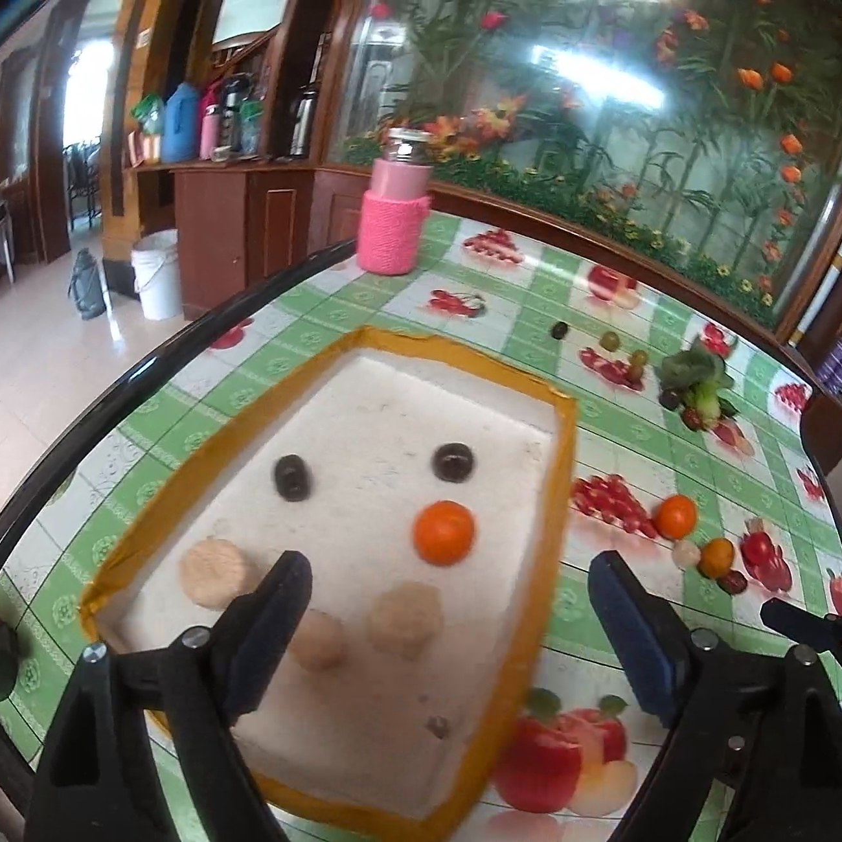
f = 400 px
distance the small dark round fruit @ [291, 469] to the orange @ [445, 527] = 0.090 metres
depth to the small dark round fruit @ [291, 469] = 0.208 metres
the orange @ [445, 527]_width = 0.032 metres
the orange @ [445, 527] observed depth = 0.202 metres
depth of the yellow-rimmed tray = 0.135 metres
